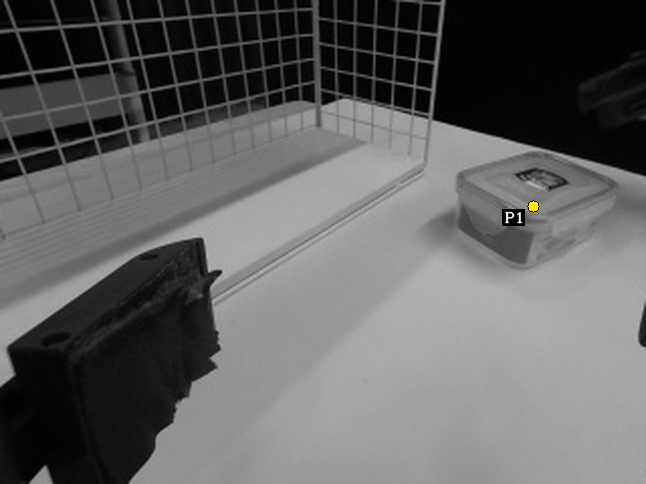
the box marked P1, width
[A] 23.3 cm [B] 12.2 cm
B
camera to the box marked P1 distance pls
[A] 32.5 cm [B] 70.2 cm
A
